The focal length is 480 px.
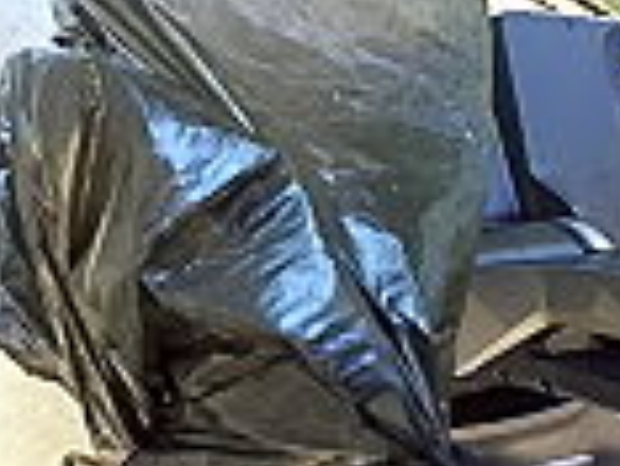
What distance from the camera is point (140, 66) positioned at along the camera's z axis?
0.153 metres

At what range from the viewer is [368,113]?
17.6cm

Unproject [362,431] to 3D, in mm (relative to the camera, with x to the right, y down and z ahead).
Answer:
(14, 51, 123)

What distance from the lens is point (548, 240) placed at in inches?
14.93

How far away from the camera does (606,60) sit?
0.546m

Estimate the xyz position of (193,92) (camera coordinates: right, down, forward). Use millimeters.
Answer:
(-36, -43, 151)

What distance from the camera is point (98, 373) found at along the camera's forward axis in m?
0.168

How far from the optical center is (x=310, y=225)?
136 millimetres

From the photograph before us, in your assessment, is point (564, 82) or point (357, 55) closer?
point (357, 55)

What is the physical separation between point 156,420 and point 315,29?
5.90 inches

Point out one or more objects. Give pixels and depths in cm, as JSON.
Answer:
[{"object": "black trash bag", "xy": [219, 256], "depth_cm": 14.0}]

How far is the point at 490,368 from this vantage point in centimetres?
31.7

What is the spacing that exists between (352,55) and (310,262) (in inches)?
3.51

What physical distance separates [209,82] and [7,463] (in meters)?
0.676

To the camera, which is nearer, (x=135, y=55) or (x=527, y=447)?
(x=135, y=55)

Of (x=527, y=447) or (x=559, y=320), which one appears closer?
(x=559, y=320)

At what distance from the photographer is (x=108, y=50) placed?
162mm

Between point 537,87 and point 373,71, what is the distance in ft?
1.372
